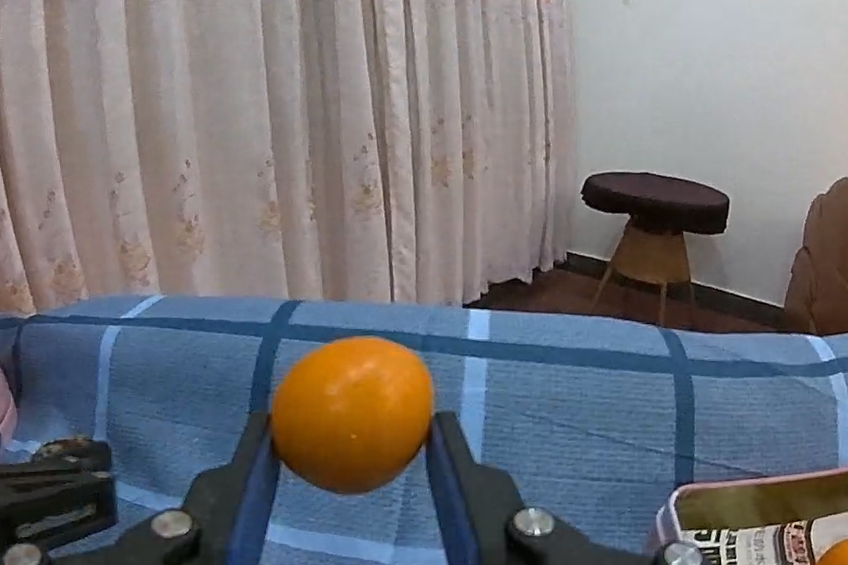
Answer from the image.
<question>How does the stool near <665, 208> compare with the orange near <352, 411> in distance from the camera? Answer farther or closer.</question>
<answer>farther</answer>
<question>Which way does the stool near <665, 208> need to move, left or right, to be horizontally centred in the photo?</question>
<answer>left</answer>
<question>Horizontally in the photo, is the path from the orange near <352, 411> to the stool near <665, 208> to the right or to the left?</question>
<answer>right</answer>
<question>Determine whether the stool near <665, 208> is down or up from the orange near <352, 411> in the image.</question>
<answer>up</answer>
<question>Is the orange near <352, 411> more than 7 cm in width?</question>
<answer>nope</answer>
